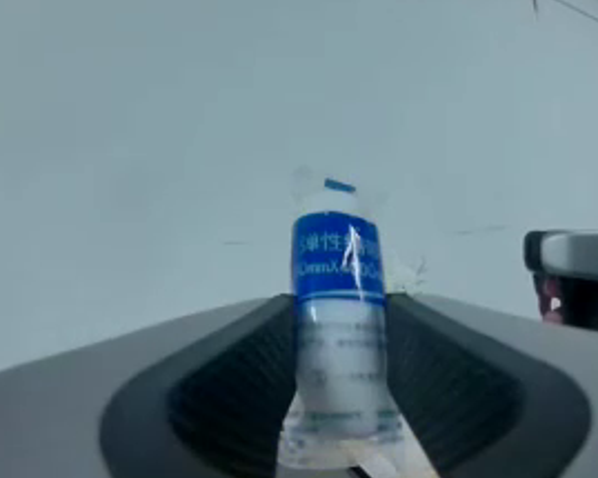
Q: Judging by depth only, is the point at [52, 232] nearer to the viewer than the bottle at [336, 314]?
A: No.
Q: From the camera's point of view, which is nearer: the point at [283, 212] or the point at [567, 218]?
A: The point at [283, 212].
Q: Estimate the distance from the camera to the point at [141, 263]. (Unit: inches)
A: 33.7 inches.
